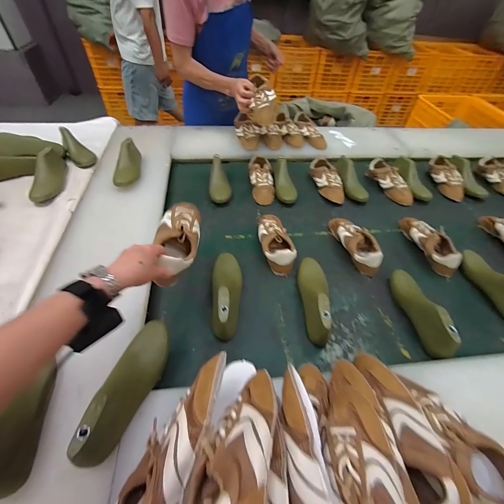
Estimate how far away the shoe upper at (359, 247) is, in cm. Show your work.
Edges: (333, 218), (374, 274)
True size ≈ 20.1 cm
Apparent size = √((374 − 333)² + (274 − 218)²) = 69 px
Focal length ≈ 260 px
Distance = focal length × true size / apparent size = 260 × 20.1 / 69 = 75.7 cm
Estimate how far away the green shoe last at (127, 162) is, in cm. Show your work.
Edges: (131, 138), (119, 187)
True size ≈ 16.8 cm
Apparent size = √((131 − 119)² + (187 − 138)²) = 50 px
Distance = focal length × true size / apparent size = 260 × 16.8 / 50 = 87.4 cm
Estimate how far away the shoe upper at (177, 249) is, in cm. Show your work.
Edges: (186, 202), (164, 286)
True size ≈ 18.2 cm
Apparent size = √((186 − 164)² + (286 − 202)²) = 87 px
Distance = focal length × true size / apparent size = 260 × 18.2 / 87 = 54.4 cm
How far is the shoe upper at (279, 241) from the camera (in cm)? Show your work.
Edges: (262, 215), (288, 274)
True size ≈ 18.6 cm
Apparent size = √((288 − 262)² + (274 − 215)²) = 64 px
Distance = focal length × true size / apparent size = 260 × 18.6 / 64 = 75.6 cm
